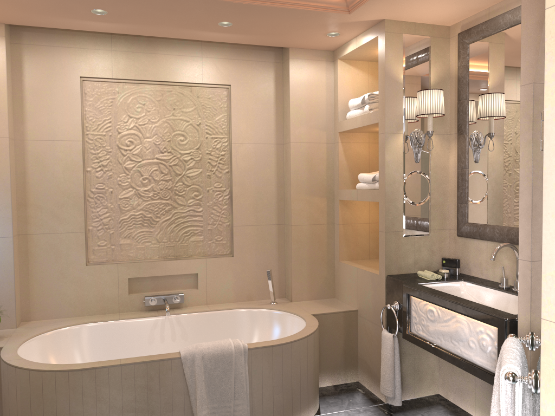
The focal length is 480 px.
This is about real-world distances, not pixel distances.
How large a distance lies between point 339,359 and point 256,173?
1529 mm

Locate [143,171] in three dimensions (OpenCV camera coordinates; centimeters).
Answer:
(-98, -27, 353)

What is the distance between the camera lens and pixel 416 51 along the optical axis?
10.3 feet

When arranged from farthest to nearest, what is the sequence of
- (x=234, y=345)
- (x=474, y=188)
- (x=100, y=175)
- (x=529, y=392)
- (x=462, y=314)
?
1. (x=100, y=175)
2. (x=474, y=188)
3. (x=234, y=345)
4. (x=462, y=314)
5. (x=529, y=392)

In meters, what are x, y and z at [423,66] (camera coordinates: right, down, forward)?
(0.96, -0.93, 3.15)

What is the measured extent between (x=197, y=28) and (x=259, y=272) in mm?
1856

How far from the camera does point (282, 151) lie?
3831 millimetres

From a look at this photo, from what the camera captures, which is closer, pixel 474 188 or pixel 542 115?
pixel 542 115

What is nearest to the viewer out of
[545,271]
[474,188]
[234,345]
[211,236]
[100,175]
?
[545,271]

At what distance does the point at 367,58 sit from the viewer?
146 inches

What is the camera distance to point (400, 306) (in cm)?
298

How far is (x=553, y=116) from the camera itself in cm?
96

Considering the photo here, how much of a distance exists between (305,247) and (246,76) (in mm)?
1407

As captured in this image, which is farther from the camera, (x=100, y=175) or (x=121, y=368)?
(x=100, y=175)

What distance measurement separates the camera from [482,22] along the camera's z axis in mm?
2903

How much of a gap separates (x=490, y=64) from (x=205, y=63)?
1972mm

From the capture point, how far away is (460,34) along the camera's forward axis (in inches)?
121

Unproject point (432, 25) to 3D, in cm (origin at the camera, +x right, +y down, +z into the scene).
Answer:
(102, -120, 317)

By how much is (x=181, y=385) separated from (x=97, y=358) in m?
0.94

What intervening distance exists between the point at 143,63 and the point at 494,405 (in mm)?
3055

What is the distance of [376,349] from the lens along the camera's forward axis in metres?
3.26

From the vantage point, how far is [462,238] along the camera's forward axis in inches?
124

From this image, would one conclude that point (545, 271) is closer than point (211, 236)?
Yes
